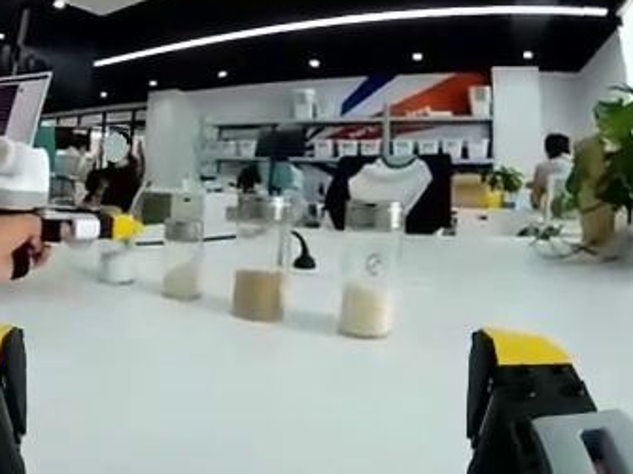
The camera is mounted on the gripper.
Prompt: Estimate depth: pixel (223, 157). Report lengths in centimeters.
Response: 560.1

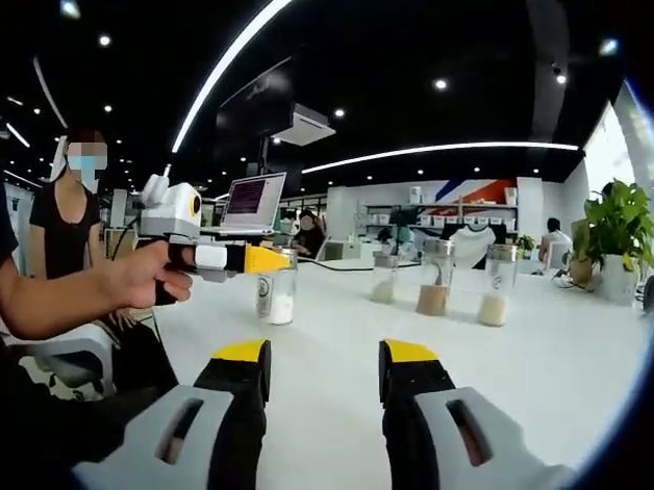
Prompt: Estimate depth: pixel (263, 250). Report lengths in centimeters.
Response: 21.5

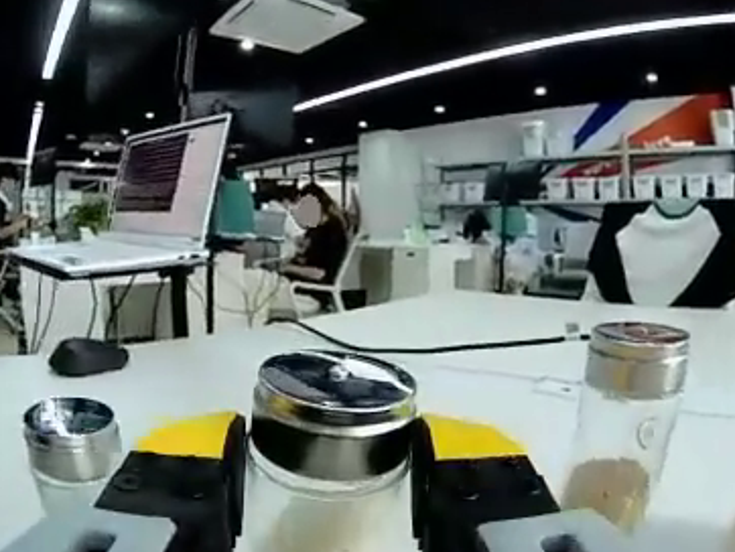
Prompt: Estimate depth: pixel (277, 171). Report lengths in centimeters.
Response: 546.7

